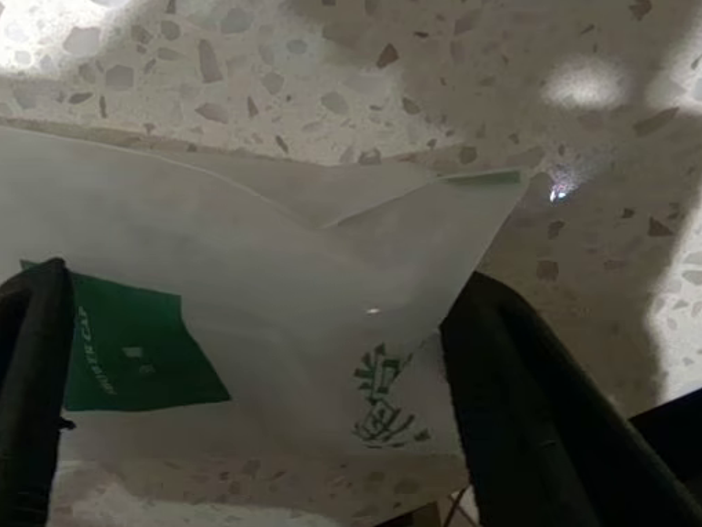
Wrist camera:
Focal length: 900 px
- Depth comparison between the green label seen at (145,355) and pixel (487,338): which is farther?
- The green label seen at (145,355)
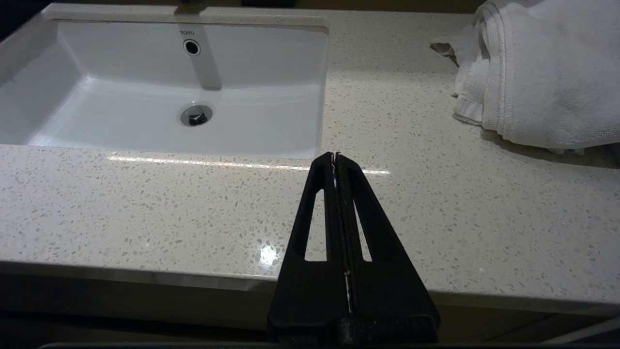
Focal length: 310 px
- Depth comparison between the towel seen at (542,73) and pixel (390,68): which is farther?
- Pixel (390,68)
